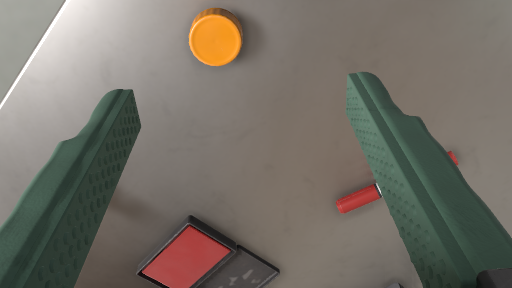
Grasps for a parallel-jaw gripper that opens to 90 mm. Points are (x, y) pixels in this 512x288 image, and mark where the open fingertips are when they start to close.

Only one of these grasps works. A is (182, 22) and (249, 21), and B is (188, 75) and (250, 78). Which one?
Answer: A

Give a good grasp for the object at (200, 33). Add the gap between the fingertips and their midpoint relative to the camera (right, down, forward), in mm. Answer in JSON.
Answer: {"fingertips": [[179, 27], [252, 43]], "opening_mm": 67, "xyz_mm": [-35, -98, 388]}

